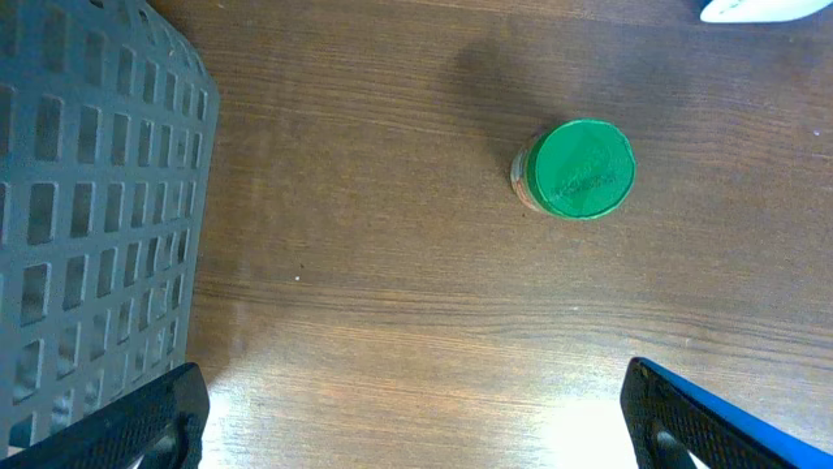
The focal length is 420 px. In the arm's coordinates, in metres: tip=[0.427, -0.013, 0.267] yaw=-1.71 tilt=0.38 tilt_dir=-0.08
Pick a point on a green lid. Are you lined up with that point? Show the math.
Green lid: at (582, 163)
Where the gripper would land: (425, 250)
Error right in the image ≈ 0.103 m
Error up in the image ≈ 0.068 m
Image right, in the arm's axes = (cos(yaw), sin(yaw)) = (cos(-1.71), sin(-1.71)) = (-0.139, -0.990)
Image up, in the arm's axes = (-sin(yaw), cos(yaw)) = (0.990, -0.139)
Move = error right · image right + error up · image up = 0.103 · (-0.139, -0.990) + 0.068 · (0.990, -0.139) = (0.053, -0.111) m
New position = tip + move = (0.427, -0.013) + (0.053, -0.111) = (0.480, -0.124) m
Distance to move = √(0.053² + (-0.111)²) = 0.123 m
Lined up (within 0.02 m)? 0.123 ≥ 0.02, so no
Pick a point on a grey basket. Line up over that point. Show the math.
Grey basket: at (111, 98)
Where the gripper would land: (425, 250)
Error right in the image ≈ -0.162 m
Error up in the image ≈ 0.093 m
Image right, in the arm's axes = (cos(yaw), sin(yaw)) = (cos(-1.71), sin(-1.71)) = (-0.139, -0.990)
Image up, in the arm's axes = (-sin(yaw), cos(yaw)) = (0.990, -0.139)
Move = error right · image right + error up · image up = -0.162 · (-0.139, -0.990) + 0.093 · (0.990, -0.139) = (0.115, 0.147) m
New position = tip + move = (0.427, -0.013) + (0.115, 0.147) = (0.542, 0.134) m
Distance to move = √(0.115² + 0.147²) = 0.187 m
Already lined up (within 0.02 m)? 0.187 ≥ 0.02, so no
